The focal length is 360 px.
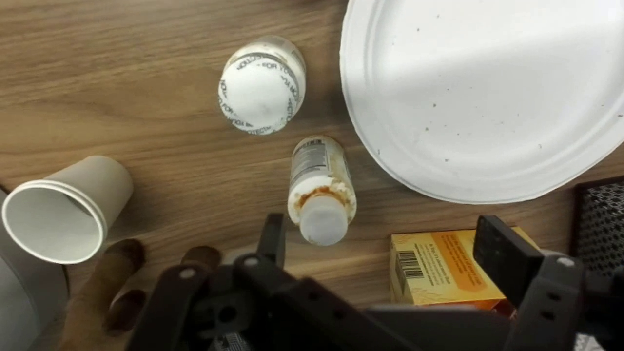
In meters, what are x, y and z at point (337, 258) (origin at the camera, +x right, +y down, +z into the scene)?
(0.021, 0.073, 0.324)

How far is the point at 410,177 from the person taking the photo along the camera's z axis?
0.865 feet

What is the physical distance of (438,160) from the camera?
0.275 m

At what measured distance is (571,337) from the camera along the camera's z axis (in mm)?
77

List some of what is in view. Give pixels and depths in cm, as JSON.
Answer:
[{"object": "open yellow box", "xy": [443, 268], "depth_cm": 26.8}]

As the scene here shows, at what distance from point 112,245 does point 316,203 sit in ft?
0.716

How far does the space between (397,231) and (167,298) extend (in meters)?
0.243

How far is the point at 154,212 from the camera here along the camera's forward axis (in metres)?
0.304

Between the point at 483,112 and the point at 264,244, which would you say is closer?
the point at 264,244

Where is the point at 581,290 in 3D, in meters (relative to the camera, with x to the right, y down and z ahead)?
(0.072, 0.030, 0.097)

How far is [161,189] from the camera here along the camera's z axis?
295 millimetres

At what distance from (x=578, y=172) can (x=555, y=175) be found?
0.048ft

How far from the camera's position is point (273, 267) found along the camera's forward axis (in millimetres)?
112

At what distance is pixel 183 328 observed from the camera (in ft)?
0.282

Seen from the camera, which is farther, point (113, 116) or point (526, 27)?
point (113, 116)

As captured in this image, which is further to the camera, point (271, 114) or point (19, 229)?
point (19, 229)

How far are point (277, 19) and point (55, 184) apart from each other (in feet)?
0.576

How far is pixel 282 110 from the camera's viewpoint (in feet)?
0.589
